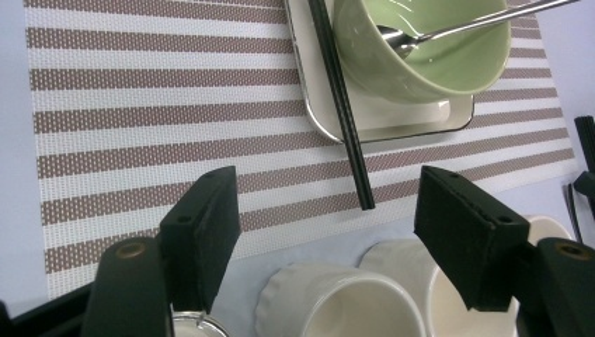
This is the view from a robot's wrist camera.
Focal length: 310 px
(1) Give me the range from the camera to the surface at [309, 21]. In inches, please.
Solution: Around 8.6 inches.
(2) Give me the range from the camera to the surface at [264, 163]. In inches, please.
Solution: Around 7.5 inches.
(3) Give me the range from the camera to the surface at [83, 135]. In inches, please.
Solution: Around 6.2 inches.
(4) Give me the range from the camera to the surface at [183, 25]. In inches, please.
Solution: Around 7.3 inches.
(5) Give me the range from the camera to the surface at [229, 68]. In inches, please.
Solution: Around 7.6 inches.
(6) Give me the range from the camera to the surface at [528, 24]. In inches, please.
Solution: Around 13.1 inches.
